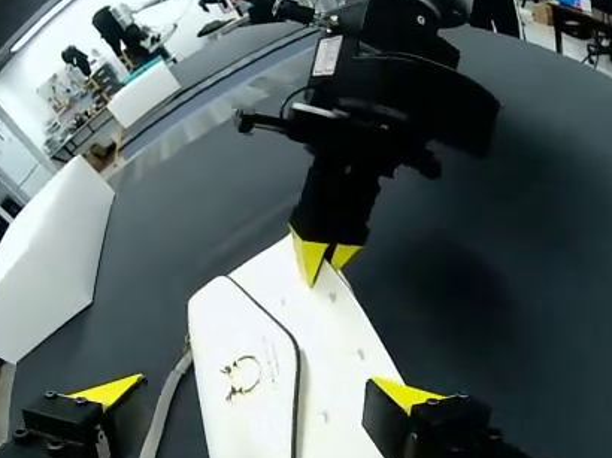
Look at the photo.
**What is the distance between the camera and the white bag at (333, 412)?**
6.0 inches

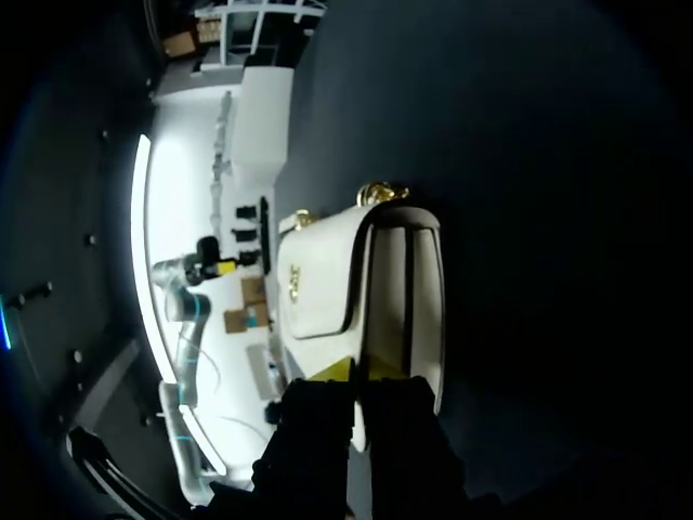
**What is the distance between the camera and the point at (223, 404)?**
104.5 inches

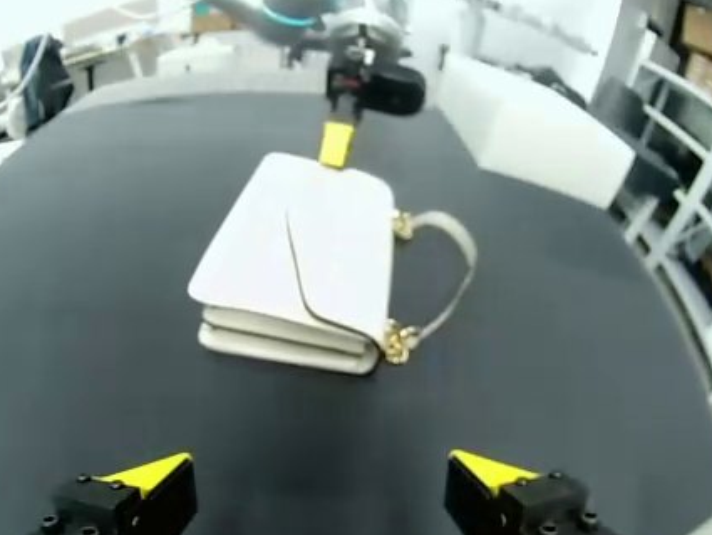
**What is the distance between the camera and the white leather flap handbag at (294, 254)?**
9.7 inches

